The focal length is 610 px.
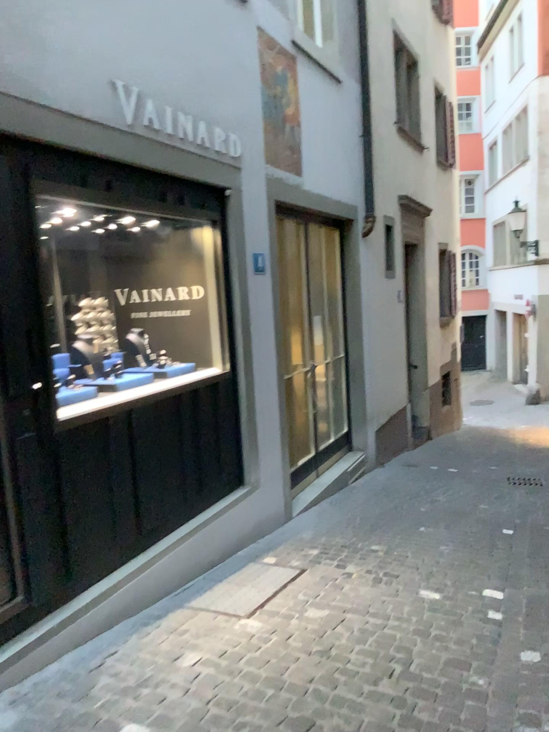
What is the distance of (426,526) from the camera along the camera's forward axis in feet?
15.9

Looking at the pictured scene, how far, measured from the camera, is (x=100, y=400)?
10.3 feet

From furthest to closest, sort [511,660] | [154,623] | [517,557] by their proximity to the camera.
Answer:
1. [517,557]
2. [154,623]
3. [511,660]

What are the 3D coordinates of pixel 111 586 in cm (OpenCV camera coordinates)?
(-81, 115, 307)

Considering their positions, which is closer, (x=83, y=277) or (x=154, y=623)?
(x=154, y=623)

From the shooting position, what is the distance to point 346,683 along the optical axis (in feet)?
8.20

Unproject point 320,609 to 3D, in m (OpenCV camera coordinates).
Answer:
(0.25, 1.33, 3.23)

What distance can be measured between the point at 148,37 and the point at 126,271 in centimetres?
169

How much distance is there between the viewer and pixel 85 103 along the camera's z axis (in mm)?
2867

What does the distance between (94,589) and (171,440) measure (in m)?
0.95

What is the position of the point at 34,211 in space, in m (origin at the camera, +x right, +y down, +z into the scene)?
(-1.05, -0.64, 2.68)

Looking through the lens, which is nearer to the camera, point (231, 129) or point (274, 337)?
point (231, 129)

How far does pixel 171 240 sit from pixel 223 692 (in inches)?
114

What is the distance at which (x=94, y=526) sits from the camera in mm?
3037

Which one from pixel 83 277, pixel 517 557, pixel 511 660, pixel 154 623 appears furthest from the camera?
pixel 83 277

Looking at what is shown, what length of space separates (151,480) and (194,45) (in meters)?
2.64

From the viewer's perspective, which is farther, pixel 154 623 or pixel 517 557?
pixel 517 557

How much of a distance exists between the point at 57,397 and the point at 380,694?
79.7 inches

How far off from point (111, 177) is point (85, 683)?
2.36 metres

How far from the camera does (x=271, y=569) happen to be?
3.89 m

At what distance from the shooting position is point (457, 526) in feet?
15.9

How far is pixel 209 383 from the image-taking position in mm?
4027

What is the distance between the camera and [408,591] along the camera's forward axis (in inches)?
137
